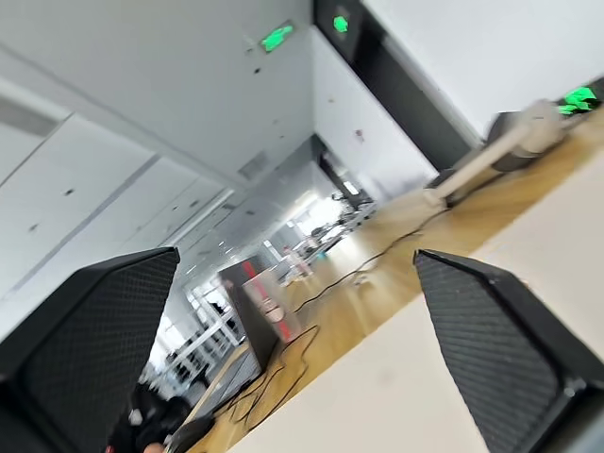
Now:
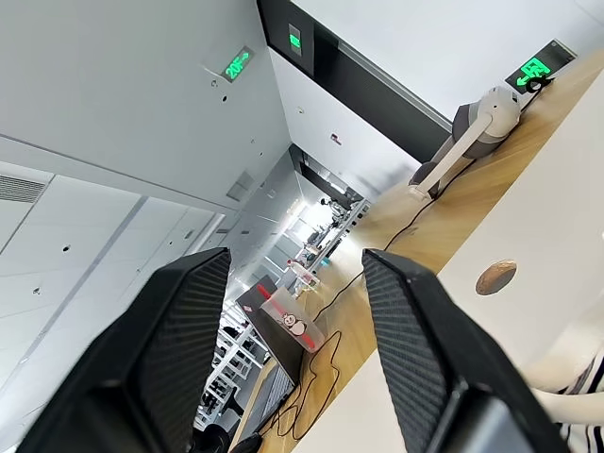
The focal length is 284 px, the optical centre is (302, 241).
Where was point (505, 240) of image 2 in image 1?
[520, 258]
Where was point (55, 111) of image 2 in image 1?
[81, 49]
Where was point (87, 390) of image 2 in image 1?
on the gripper
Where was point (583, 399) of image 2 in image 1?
out of view
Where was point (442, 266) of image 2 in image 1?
hidden
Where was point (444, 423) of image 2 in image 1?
on the gripper
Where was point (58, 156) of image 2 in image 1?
[77, 96]
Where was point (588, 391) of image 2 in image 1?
out of view
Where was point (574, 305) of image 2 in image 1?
out of view
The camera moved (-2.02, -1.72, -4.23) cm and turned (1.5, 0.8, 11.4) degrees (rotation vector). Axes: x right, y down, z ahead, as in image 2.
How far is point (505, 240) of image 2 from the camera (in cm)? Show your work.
Same point in image 1: (520, 258)
Lens distortion: small
Without the rotation = (520, 258) rotated by (-1.5, -0.8, -11.4) degrees = (514, 223)
Shift in y = 223 - 240 = -17 px
Pixels from centre = 223 - 241 = -18 px
Depth = (focal length × move down - pixels from centre × move ahead) / shift = (284 × (-1.72) - (-18) × (-4.23)) / (-17) = (-488.48 - 76.14) / (-17) = -564.62 / (-17) = 33.2 cm
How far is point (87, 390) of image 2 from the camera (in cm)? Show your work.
Same point in image 1: it moves with the camera, so can't triangulate
Estimated depth ≈ 4.8 cm
